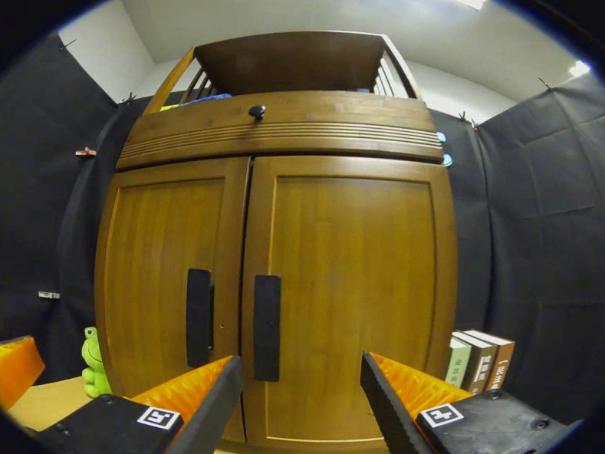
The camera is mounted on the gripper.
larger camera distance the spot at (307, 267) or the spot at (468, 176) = the spot at (468, 176)
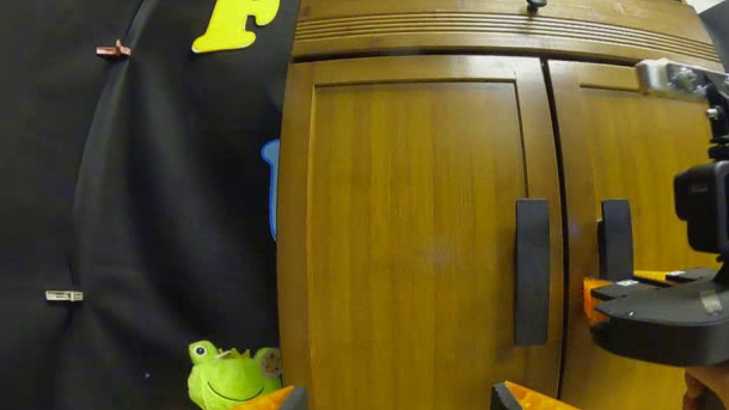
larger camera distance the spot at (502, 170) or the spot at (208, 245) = the spot at (208, 245)
